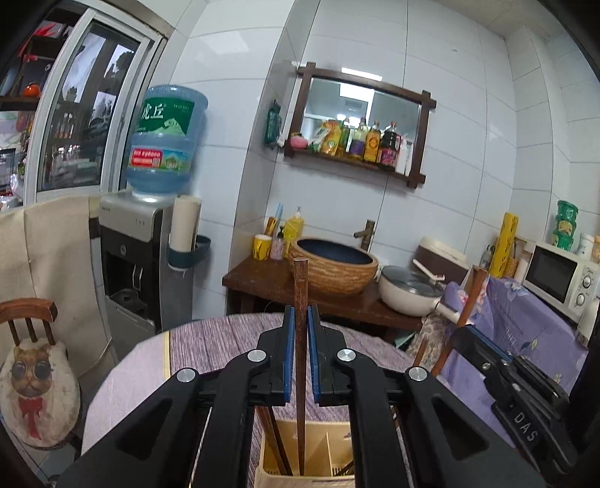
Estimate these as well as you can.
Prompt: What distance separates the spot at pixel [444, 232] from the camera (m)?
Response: 1.097

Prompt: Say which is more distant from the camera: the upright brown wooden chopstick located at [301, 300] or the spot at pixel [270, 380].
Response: upright brown wooden chopstick located at [301, 300]

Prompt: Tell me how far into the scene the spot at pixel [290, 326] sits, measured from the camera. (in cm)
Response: 9.5

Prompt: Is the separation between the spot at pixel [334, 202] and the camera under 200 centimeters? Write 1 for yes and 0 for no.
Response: 1

